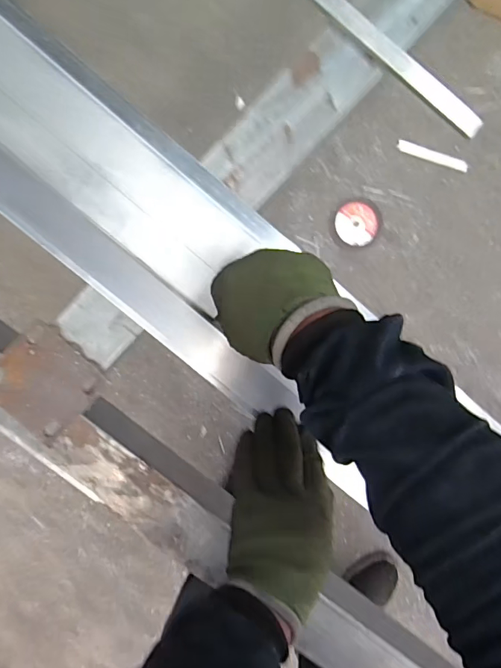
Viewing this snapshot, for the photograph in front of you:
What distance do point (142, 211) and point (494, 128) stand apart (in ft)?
2.714

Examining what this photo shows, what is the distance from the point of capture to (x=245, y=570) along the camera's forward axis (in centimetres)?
39.9

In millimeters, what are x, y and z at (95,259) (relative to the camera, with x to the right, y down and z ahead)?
(-160, -77, 474)

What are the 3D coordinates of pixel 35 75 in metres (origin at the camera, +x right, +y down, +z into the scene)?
(-0.210, -0.252, 0.447)

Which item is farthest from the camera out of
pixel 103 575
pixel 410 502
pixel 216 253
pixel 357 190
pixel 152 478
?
pixel 103 575

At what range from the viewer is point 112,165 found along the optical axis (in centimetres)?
46.2

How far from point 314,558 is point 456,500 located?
192 mm

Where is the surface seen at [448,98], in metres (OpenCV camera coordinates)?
(0.209, -0.249, 0.484)

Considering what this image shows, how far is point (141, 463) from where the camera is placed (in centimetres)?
53.7

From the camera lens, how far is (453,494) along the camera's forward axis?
240 millimetres

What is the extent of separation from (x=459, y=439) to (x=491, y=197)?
873 millimetres

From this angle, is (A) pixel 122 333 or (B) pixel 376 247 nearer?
(A) pixel 122 333

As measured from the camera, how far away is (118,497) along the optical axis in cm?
54.1

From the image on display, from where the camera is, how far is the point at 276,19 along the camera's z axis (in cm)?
85.8

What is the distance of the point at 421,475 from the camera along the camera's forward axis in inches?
9.88

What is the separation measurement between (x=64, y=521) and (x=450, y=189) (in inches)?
43.95

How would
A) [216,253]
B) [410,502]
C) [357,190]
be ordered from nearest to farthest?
1. [410,502]
2. [216,253]
3. [357,190]

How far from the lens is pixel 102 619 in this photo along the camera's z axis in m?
1.059

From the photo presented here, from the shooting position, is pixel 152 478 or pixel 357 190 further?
pixel 357 190

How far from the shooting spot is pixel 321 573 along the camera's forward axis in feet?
1.307

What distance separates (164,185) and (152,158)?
0.028 m

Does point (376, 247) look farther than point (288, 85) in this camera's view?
Yes

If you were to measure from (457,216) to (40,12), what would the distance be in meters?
0.945
